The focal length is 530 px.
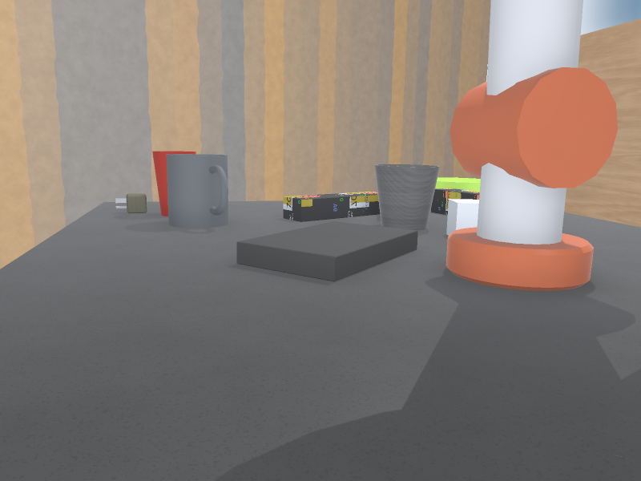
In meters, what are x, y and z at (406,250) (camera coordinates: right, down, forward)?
(0.094, 0.011, 0.575)

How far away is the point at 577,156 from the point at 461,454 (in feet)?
1.022

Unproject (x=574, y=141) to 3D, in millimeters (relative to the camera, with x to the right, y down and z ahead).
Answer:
(205, -80, 426)

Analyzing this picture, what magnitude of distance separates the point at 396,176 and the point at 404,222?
0.065 metres

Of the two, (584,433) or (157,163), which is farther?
(157,163)

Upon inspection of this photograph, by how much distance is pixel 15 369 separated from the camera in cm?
27.1

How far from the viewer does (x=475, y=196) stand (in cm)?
84.1

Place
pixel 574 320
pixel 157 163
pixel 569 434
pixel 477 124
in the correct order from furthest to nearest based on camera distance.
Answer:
1. pixel 157 163
2. pixel 477 124
3. pixel 574 320
4. pixel 569 434

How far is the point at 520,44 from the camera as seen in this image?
16.91 inches

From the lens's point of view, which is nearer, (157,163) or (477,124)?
(477,124)

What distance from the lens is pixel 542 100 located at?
41.1cm

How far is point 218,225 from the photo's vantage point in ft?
2.410

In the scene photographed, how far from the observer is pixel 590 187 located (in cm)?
101.5

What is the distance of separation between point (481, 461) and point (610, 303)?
0.265 meters

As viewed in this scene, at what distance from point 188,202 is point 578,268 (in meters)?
0.484

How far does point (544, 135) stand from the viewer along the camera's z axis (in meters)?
0.417

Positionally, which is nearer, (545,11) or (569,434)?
(569,434)

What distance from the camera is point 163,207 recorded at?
0.822 metres

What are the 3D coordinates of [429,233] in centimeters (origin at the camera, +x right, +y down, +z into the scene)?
(14.6, -0.9, 71.0)

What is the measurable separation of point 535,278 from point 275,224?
412mm

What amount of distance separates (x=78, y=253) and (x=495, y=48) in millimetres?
447

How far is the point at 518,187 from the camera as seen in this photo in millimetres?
448

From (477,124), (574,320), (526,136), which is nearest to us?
(574,320)
